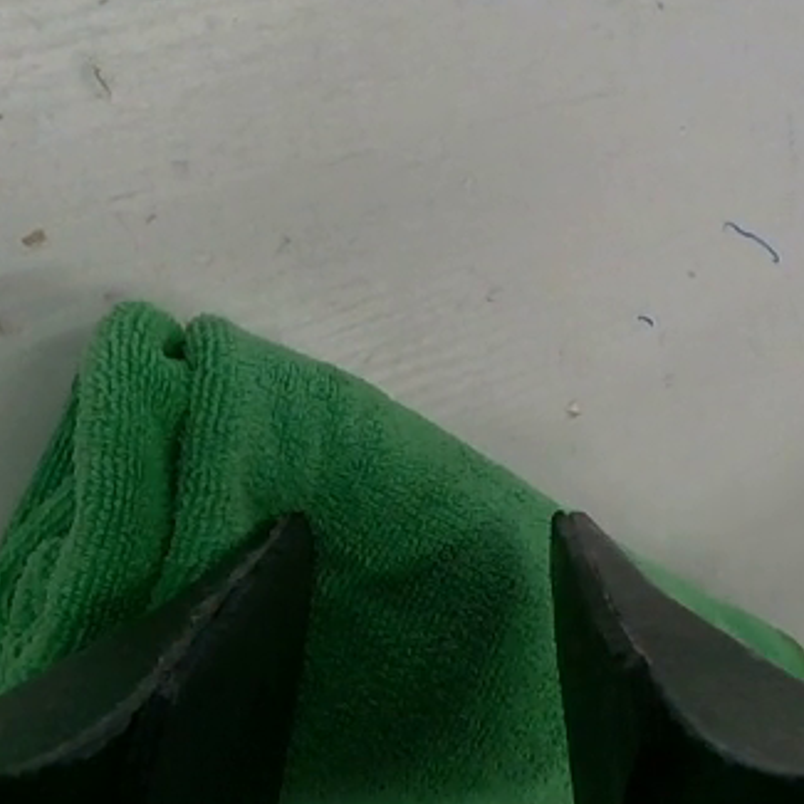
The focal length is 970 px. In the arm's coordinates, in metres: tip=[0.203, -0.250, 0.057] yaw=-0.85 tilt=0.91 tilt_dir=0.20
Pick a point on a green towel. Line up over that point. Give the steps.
Green towel: pixel (419, 634)
Spot straight below the gripper: (408, 519)
Error right in the picture ≈ 0.001 m
Error up in the picture ≈ -0.018 m
Picture right, in the arm's axes = (cos(yaw), sin(yaw)) = (cos(-0.85), sin(-0.85)) = (0.660, -0.751)
Picture up, in the arm's axes = (-sin(yaw), cos(yaw)) = (0.751, 0.660)
Move = error right · picture right + error up · picture up = 0.001 · (0.660, -0.751) + (-0.018) · (0.751, 0.660) = (-0.013, -0.013) m
Goal = tip + move = (0.203, -0.250) + (-0.013, -0.013) = (0.190, -0.263) m
Distance to move = √((-0.013)² + (-0.013)²) = 0.018 m
Lined up already (within 0.02 m)? 0.018 < 0.02, so yes
